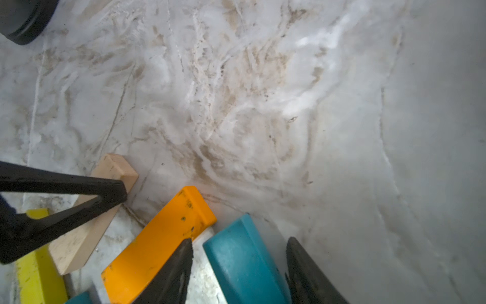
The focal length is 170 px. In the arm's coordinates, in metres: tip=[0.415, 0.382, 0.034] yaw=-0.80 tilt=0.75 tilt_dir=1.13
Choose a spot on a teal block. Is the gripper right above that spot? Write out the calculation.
Teal block: at (242, 263)
Where the gripper would land: (240, 248)
Offset right in the image ≈ 0.001 m
Offset up in the image ≈ -0.006 m
Image right, in the arm's axes = (cos(yaw), sin(yaw)) = (cos(-0.80), sin(-0.80)) = (0.697, -0.717)
Image up, in the arm's axes = (-sin(yaw), cos(yaw)) = (0.717, 0.697)
Move = offset right * image right + offset up * image up = 0.001 * (0.697, -0.717) + (-0.006) * (0.717, 0.697) = (-0.004, -0.005) m
Goal = tip + move = (0.415, 0.382) + (-0.004, -0.005) = (0.411, 0.377) m
Distance to move = sqrt((-0.004)^2 + (-0.005)^2) = 0.006 m
Lined up (within 0.02 m)? 0.006 < 0.02, so yes
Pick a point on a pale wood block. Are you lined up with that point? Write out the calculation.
Pale wood block: at (86, 237)
Where the gripper would land: (240, 248)
Offset right in the image ≈ -0.120 m
Offset up in the image ≈ -0.003 m
Image right, in the arm's axes = (cos(yaw), sin(yaw)) = (cos(-0.80), sin(-0.80)) = (0.697, -0.717)
Image up, in the arm's axes = (-sin(yaw), cos(yaw)) = (0.717, 0.697)
Move = offset right * image right + offset up * image up = -0.120 * (0.697, -0.717) + (-0.003) * (0.717, 0.697) = (-0.086, 0.084) m
Goal = tip + move = (0.415, 0.382) + (-0.086, 0.084) = (0.329, 0.466) m
Distance to move = sqrt((-0.086)^2 + 0.084^2) = 0.120 m
Lined up (within 0.02 m)? 0.120 >= 0.02, so no
